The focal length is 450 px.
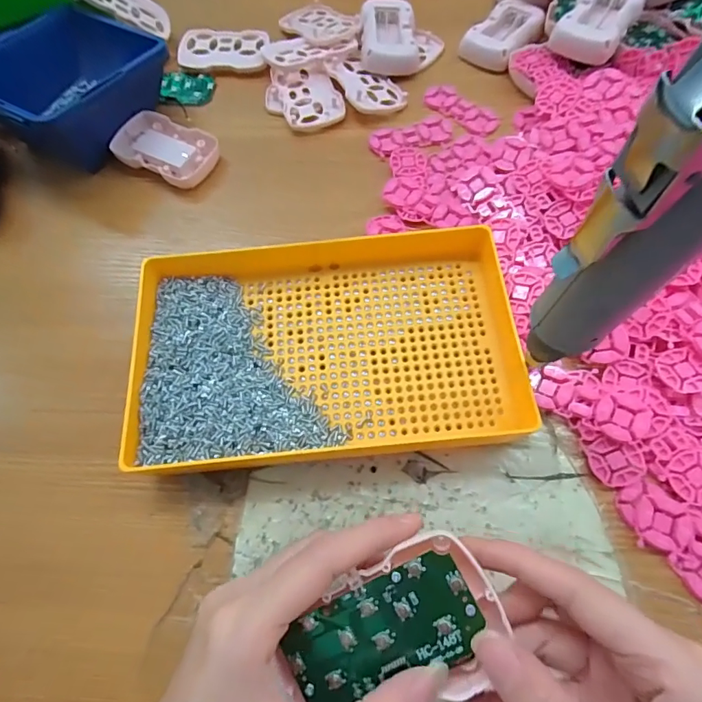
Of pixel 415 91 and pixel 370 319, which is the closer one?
pixel 370 319

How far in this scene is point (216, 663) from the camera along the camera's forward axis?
0.149m

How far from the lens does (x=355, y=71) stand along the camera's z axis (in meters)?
0.430

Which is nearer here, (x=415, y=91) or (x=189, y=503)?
(x=189, y=503)

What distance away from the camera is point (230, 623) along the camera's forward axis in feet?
0.502

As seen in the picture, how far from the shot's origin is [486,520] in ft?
0.911

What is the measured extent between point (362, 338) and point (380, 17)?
0.337 metres

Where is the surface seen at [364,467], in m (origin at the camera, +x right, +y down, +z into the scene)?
(0.009, 0.075, 0.293)

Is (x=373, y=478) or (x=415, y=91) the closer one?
(x=373, y=478)

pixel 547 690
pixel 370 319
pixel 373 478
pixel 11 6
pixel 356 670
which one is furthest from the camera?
pixel 11 6

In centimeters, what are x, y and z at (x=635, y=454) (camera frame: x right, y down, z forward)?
(17.6, 6.4, 28.2)

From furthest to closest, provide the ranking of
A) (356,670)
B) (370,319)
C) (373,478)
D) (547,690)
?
(370,319) → (373,478) → (356,670) → (547,690)

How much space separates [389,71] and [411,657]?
45.6 centimetres

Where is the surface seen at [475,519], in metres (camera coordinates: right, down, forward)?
(0.076, 0.103, 0.278)

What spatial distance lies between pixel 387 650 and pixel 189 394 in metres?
0.186

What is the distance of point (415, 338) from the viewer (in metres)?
0.315

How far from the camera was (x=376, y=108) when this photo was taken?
0.411 m

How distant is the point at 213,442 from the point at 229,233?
184 millimetres

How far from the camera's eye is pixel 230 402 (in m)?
0.290

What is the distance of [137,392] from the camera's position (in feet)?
0.928

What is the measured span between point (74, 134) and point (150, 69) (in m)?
0.101

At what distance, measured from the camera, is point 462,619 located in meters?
0.166
